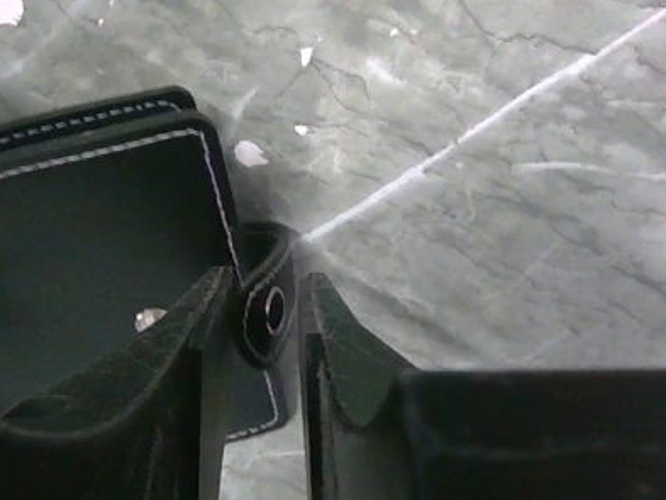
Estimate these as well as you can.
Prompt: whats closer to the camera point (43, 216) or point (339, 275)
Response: point (43, 216)

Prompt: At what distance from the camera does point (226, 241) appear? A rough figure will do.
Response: 15 centimetres

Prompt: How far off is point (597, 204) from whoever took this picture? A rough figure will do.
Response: 15 centimetres

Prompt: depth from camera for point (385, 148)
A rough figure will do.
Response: 16 centimetres

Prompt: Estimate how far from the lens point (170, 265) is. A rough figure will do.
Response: 15 centimetres

